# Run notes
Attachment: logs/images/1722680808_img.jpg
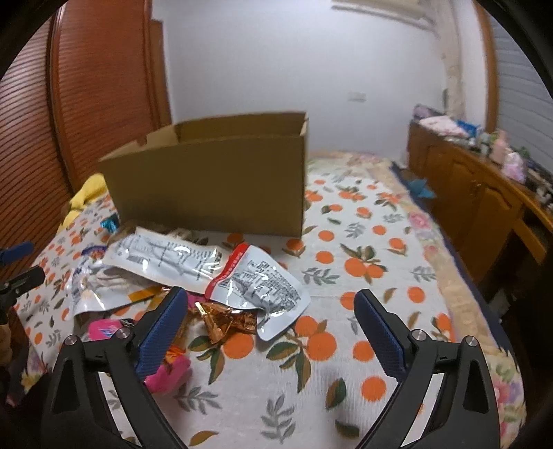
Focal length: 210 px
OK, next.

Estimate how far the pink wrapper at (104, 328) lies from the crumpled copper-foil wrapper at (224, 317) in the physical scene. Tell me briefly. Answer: 0.3 ft or so.
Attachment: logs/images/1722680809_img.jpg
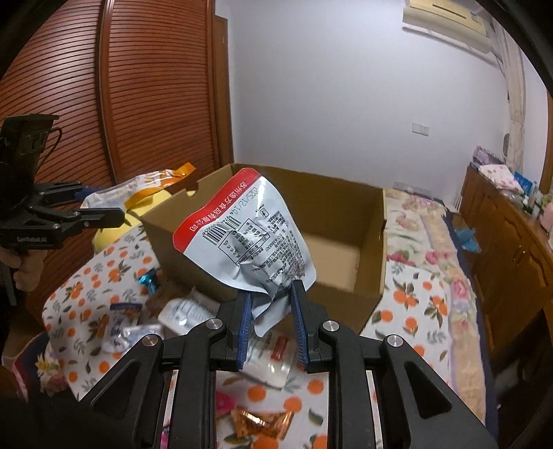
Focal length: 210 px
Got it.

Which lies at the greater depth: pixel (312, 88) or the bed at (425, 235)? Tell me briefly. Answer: The more distant is pixel (312, 88).
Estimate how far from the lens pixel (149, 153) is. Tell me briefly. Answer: Roughly 2.8 ft from the viewpoint.
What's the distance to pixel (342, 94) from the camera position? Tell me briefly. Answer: It's about 5.1 ft away.
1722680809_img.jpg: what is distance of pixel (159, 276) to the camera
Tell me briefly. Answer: Roughly 1.1 ft from the viewpoint.
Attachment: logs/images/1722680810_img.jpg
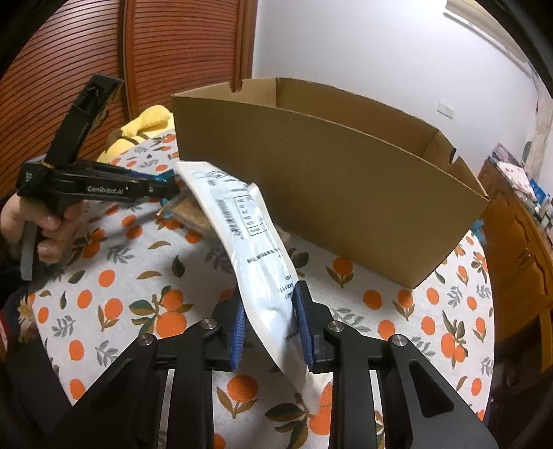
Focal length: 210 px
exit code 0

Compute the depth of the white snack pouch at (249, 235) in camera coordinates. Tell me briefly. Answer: It's roughly 0.4 ft from the lens.
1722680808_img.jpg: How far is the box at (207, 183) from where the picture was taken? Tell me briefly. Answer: About 0.8 ft from the camera.
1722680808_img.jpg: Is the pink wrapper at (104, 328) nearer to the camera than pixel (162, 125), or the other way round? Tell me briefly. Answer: the pink wrapper at (104, 328)
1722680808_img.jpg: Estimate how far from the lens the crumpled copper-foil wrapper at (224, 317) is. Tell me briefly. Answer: About 0.5 ft.
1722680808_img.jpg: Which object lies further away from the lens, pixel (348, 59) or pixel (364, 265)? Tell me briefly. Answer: Pixel (348, 59) is further.
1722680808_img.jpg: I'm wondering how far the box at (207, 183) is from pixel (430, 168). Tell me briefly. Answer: Around 6.1 ft, point to point.
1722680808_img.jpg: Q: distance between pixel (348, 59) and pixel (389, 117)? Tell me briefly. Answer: Estimated: 2.3 ft.
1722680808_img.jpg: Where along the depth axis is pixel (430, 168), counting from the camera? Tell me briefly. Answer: Approximately 4.4 ft.
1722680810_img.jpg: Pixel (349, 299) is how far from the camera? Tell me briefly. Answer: 0.6 ft.
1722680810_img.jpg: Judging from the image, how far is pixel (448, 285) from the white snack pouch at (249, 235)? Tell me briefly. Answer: About 0.8 ft.
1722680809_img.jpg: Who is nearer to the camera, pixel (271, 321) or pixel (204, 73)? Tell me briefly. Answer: Closer: pixel (271, 321)
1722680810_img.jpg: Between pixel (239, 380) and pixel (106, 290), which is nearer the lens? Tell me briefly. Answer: Pixel (239, 380), by the look of it.
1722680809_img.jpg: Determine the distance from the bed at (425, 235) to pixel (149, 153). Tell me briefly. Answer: Just about 4.5 ft.
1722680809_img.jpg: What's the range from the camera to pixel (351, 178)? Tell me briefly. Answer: About 6.5 ft from the camera.
